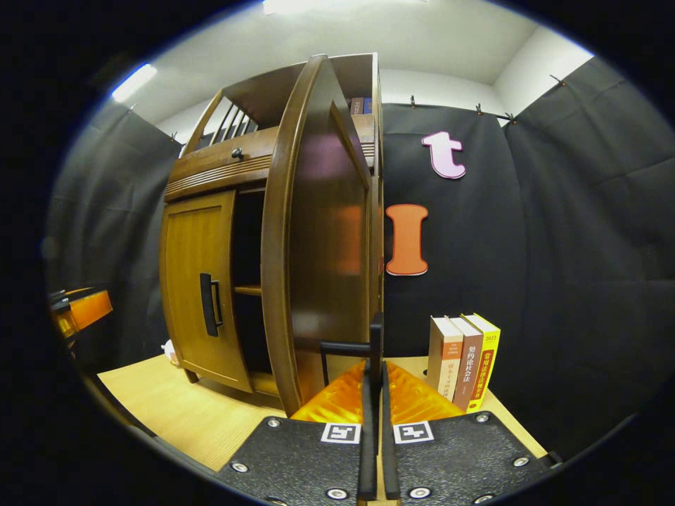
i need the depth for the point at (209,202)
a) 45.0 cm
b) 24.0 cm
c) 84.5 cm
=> a)
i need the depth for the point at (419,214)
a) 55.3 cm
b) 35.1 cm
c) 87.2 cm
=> c)
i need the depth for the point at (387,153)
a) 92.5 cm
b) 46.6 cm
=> a)
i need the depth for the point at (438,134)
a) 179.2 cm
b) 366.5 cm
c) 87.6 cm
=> c)
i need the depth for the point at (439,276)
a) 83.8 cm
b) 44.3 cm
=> a)
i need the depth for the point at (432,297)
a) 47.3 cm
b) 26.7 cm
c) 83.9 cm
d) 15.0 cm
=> c)
